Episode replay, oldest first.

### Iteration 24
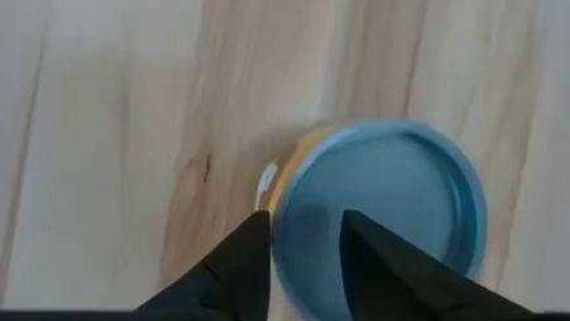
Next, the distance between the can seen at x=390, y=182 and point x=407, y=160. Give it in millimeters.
8
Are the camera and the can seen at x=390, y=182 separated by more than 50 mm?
Yes
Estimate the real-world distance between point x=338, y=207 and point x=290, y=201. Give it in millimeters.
14

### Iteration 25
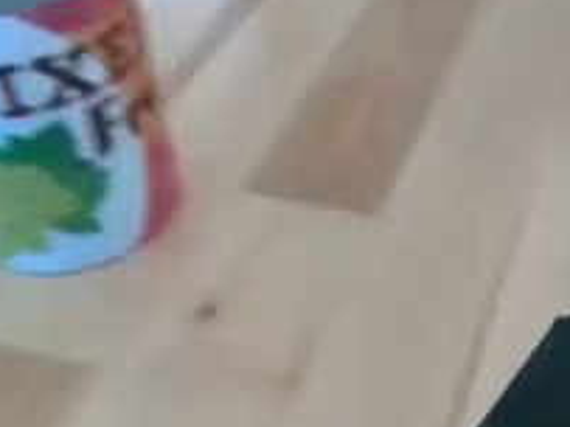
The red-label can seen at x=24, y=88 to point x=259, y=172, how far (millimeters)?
89
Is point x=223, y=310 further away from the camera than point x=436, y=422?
Yes

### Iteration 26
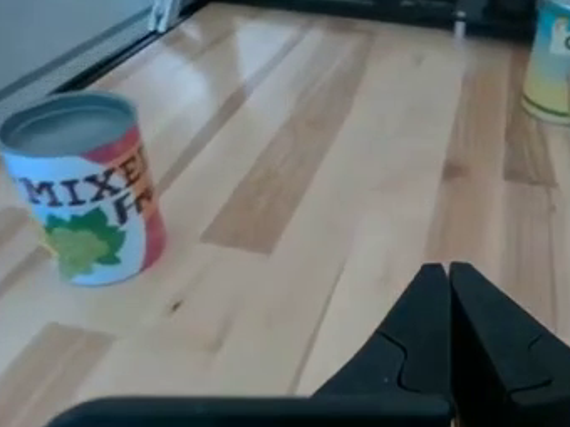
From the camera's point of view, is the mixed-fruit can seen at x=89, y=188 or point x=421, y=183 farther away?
point x=421, y=183
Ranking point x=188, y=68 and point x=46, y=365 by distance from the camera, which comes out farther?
point x=188, y=68
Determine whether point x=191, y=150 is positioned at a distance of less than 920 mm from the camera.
Yes

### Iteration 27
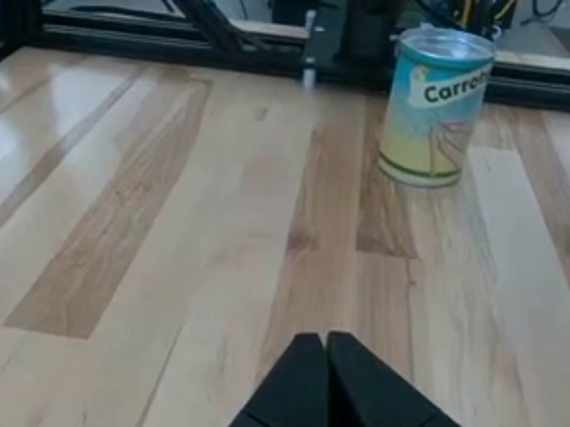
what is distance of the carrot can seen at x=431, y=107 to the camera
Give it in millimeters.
445
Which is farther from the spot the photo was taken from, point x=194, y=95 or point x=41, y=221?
point x=194, y=95
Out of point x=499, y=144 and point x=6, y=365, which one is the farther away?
point x=499, y=144
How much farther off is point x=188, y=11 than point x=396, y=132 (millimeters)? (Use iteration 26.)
231
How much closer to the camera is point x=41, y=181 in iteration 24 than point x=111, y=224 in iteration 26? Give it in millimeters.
179
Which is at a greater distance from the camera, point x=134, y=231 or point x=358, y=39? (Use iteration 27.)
point x=358, y=39
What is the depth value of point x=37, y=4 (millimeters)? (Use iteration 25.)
230
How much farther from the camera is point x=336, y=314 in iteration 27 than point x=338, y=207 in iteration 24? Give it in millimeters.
233
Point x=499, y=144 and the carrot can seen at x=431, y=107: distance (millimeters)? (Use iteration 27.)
140
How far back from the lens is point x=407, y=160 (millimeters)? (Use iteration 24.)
118
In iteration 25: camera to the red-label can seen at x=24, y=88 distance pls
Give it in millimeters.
240
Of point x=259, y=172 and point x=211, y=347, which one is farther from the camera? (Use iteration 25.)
point x=259, y=172
